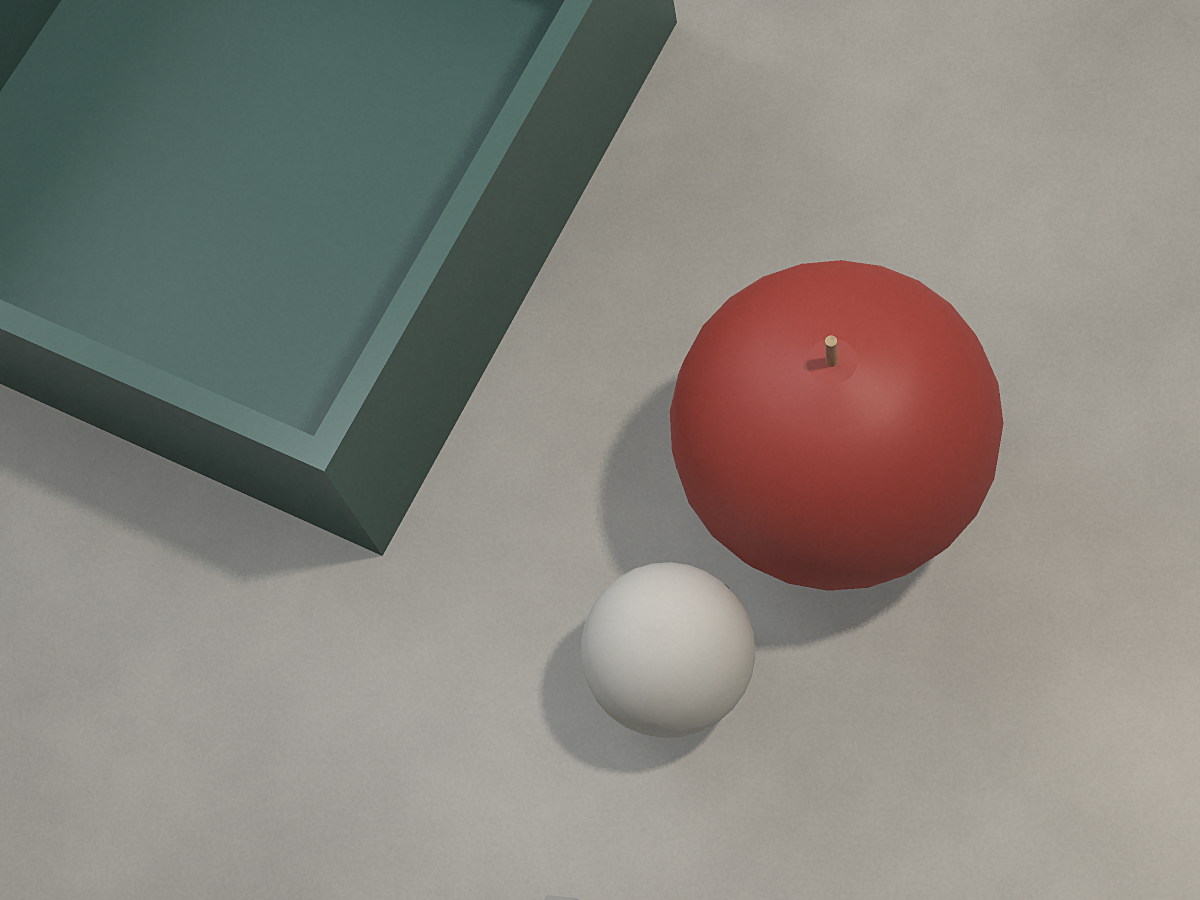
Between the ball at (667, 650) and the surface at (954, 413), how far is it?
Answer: about 8.0 cm
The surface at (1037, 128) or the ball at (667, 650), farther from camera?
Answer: the surface at (1037, 128)
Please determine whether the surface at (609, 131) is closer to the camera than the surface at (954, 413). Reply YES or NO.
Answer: NO
